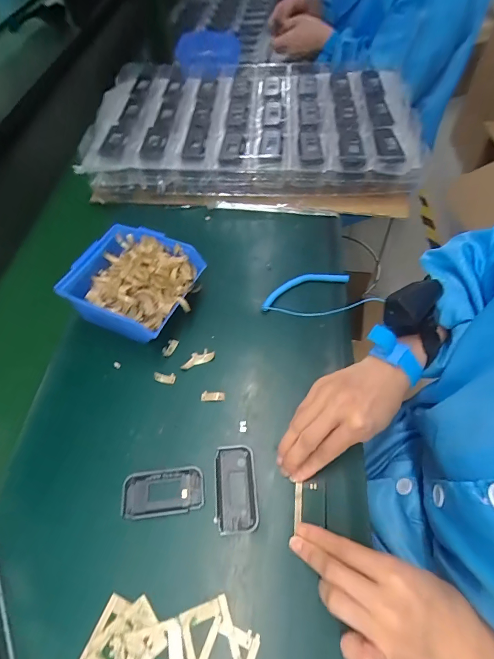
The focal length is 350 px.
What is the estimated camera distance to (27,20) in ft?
3.695

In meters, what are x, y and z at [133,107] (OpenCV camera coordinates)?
(-0.198, -0.385, 0.609)

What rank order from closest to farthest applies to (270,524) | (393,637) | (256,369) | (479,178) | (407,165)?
(393,637), (270,524), (256,369), (407,165), (479,178)

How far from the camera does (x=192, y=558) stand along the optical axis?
307 millimetres

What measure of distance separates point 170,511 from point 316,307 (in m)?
0.278

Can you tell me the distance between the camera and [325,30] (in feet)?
2.487

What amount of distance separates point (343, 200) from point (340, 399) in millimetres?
351

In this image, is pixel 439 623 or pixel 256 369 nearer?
pixel 439 623

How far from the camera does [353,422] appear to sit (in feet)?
0.996

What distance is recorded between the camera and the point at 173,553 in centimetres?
30.9

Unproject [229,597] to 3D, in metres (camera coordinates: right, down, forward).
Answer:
(-0.015, 0.223, 0.291)

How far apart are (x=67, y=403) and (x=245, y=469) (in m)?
0.209

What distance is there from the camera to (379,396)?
1.051 feet

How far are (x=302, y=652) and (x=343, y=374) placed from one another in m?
0.224

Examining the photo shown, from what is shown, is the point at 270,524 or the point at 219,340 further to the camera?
the point at 219,340

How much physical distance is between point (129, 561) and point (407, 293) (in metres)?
0.350

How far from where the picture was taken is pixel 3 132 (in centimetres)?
104.2

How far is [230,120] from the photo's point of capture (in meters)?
0.583

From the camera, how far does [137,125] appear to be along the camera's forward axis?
0.582 m

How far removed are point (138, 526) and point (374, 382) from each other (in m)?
0.256

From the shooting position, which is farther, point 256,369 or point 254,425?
point 256,369

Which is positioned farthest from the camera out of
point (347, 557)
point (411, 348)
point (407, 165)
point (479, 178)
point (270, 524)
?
point (479, 178)

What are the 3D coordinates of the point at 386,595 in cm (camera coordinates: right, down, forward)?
(9.9, 18.9, 24.9)
